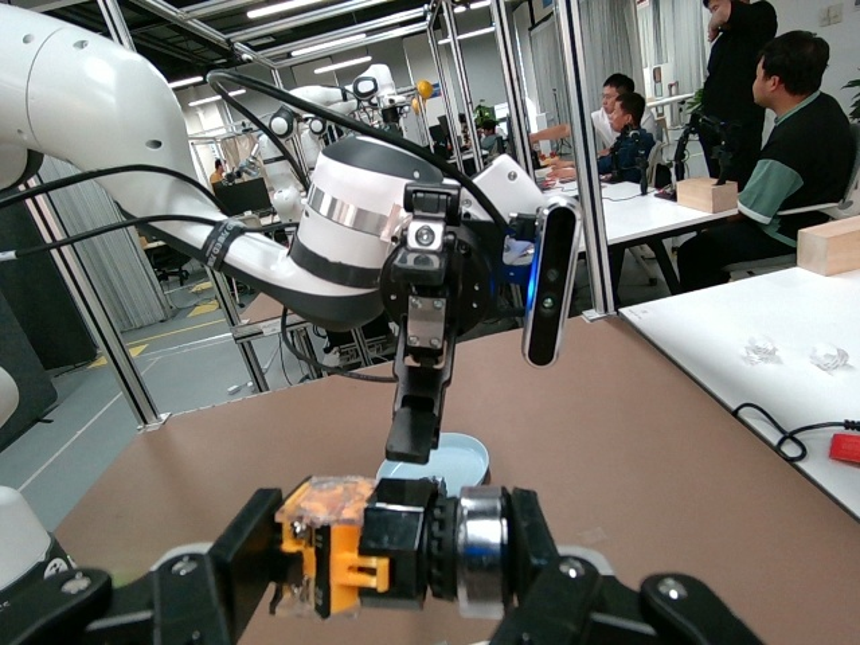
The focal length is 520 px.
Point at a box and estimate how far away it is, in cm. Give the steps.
Location: (700, 194)
Edges: (677, 195), (737, 195)
Apparent span = 737 - 677 = 60 px
Physical span: about 22.3 cm
Depth = focal length * physical span / apparent span = 520 * 22.3 / 60 = 193.3 cm
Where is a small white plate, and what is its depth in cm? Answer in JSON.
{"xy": [458, 462], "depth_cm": 84.8}
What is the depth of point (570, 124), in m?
1.122
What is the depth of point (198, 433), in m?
1.189
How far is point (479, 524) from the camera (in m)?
0.136
